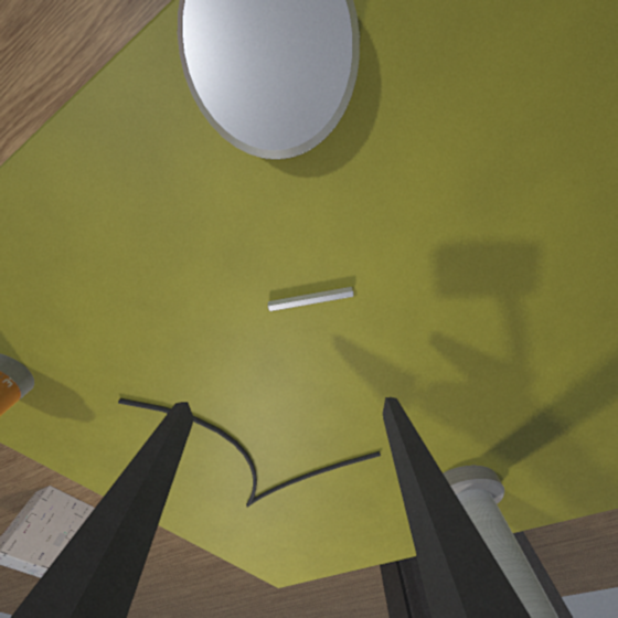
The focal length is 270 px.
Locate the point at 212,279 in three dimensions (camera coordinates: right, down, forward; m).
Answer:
(-0.078, -0.024, 0.218)

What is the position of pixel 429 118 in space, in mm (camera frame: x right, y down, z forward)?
(75, -118, 167)

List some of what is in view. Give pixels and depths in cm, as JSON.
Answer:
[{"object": "can", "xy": [270, 68], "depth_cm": 12.7}]

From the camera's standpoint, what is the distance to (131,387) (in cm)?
27.6

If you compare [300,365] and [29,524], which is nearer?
[300,365]

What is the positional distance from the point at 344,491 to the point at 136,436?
0.934 ft

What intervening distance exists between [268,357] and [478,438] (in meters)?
0.278

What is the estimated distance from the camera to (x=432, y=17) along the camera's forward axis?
144mm

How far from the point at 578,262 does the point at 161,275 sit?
0.334 metres

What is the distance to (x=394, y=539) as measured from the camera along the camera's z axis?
1.524 feet

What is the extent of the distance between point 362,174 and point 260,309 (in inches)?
5.11

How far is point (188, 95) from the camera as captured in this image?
15.9 centimetres

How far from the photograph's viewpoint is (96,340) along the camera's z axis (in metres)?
0.246

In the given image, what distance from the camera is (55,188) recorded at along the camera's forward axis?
0.183 metres

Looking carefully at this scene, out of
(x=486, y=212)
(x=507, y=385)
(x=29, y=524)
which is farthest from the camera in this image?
(x=29, y=524)

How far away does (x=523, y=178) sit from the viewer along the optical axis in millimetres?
185

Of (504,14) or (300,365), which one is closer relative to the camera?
(504,14)

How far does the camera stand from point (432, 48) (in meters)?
0.151
